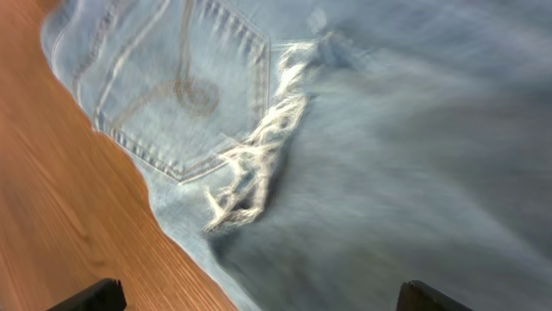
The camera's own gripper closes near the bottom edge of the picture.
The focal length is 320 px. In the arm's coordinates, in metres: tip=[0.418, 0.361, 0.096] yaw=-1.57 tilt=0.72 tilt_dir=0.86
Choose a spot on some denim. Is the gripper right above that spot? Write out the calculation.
Denim: pixel (348, 131)
Spot straight below the gripper: (355, 248)
Gap right in the picture ≈ -0.002 m
Gap up in the picture ≈ 0.061 m
Picture right, in the arm's axes = (cos(yaw), sin(yaw)) = (cos(-1.57), sin(-1.57)) = (0.001, -1.000)
Picture up, in the arm's axes = (-sin(yaw), cos(yaw)) = (1.000, 0.001)
Move = gap right × picture right + gap up × picture up = -0.002 × (0.001, -1.000) + 0.061 × (1.000, 0.001) = (0.061, 0.002) m
Target = tip + move = (0.418, 0.361) + (0.061, 0.002) = (0.479, 0.363) m
Length of the move = √(0.061² + 0.002²) = 0.061 m
Lined up (within 0.02 m)? 0.061 ≥ 0.02, so no
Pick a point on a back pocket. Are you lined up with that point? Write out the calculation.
Back pocket: pixel (181, 104)
Spot straight below the gripper: (355, 248)
Gap right in the picture ≈ -0.120 m
Gap up in the picture ≈ 0.090 m
Picture right, in the arm's axes = (cos(yaw), sin(yaw)) = (cos(-1.57), sin(-1.57)) = (0.001, -1.000)
Picture up, in the arm's axes = (-sin(yaw), cos(yaw)) = (1.000, 0.001)
Move = gap right × picture right + gap up × picture up = -0.120 × (0.001, -1.000) + 0.090 × (1.000, 0.001) = (0.090, 0.120) m
Target = tip + move = (0.418, 0.361) + (0.090, 0.120) = (0.508, 0.481) m
Length of the move = √(0.090² + 0.120²) = 0.150 m
Lined up (within 0.02 m)? 0.150 ≥ 0.02, so no
